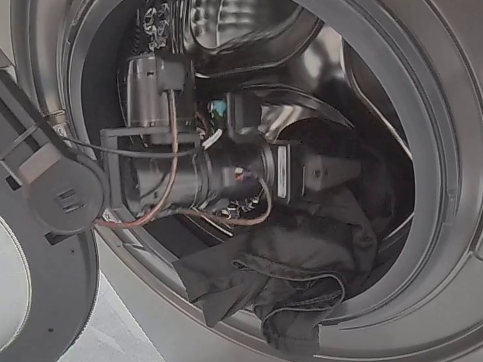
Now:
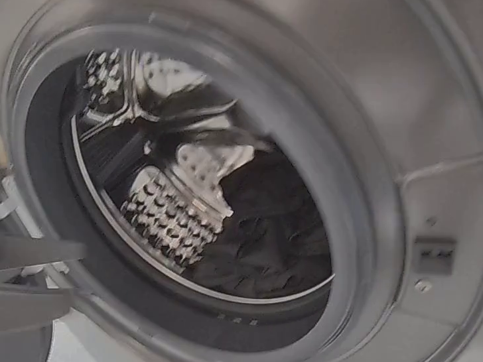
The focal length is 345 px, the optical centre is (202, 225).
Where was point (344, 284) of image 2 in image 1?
[424, 227]
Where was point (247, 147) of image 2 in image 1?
[296, 107]
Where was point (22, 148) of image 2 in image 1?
[78, 92]
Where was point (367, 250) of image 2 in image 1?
[448, 191]
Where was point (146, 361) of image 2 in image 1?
[192, 317]
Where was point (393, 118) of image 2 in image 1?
out of view
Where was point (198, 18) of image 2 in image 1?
out of view
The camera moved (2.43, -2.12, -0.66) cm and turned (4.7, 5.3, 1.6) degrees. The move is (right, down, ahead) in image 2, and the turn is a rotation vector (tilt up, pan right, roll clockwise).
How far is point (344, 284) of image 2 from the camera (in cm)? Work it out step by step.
Same point in image 1: (424, 227)
Lens distortion: too large to triangulate
Depth by eye ≈ 19.9 cm
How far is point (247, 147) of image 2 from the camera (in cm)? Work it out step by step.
Same point in image 1: (296, 107)
Lens distortion: too large to triangulate
Depth by eye ≈ 50.5 cm
